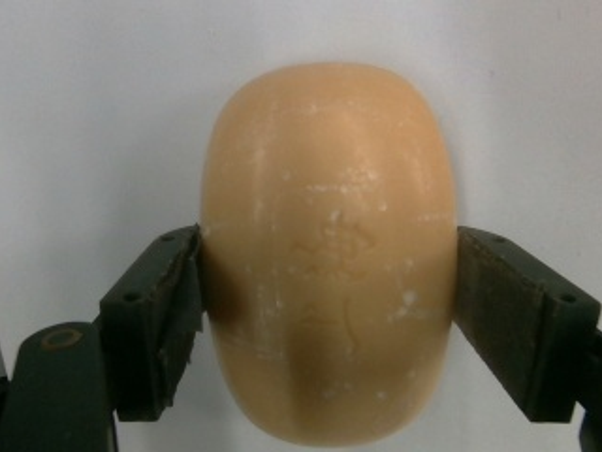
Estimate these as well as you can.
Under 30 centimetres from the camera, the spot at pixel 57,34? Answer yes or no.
yes
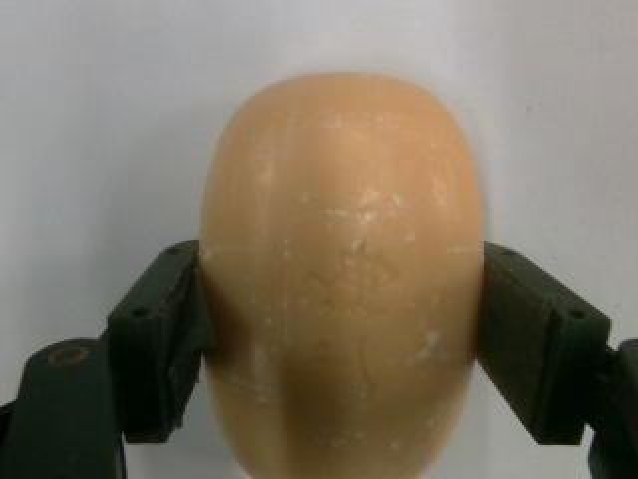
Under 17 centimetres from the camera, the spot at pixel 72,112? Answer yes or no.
yes
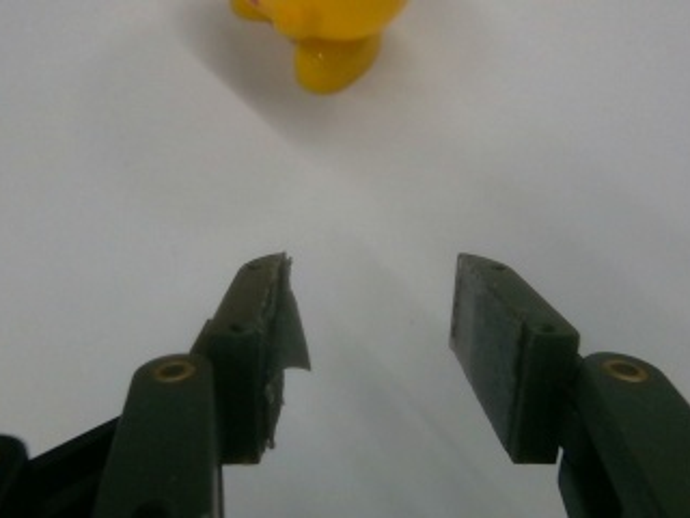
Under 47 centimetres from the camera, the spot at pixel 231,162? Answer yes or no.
yes
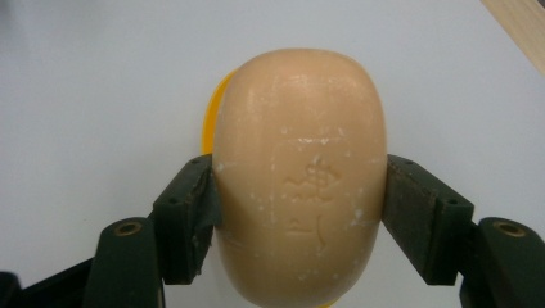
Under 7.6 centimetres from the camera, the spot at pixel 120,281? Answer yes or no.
yes
